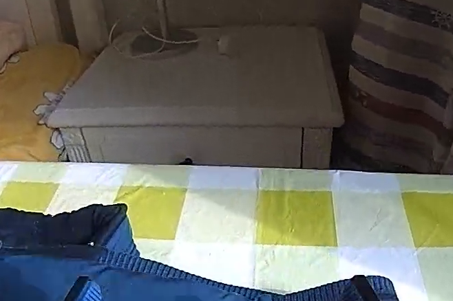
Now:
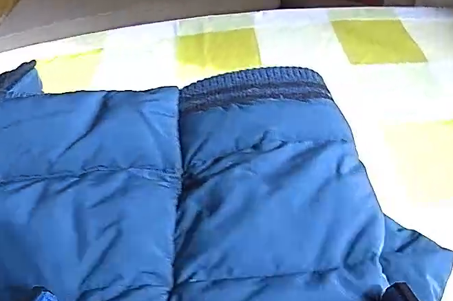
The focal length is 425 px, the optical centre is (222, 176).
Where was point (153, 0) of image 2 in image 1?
[222, 100]
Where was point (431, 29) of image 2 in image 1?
out of view
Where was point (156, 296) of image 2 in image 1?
out of view
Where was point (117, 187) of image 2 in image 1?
out of view
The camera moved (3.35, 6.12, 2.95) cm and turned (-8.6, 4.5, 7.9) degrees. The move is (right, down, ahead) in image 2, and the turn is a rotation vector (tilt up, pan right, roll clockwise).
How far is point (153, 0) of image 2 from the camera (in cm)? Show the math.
In image 1: (222, 100)
Lens distortion: too large to triangulate
Estimated depth ≈ 64.6 cm
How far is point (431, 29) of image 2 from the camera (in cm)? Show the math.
In image 1: out of view, so can't triangulate
Estimated depth ≈ 28.1 cm
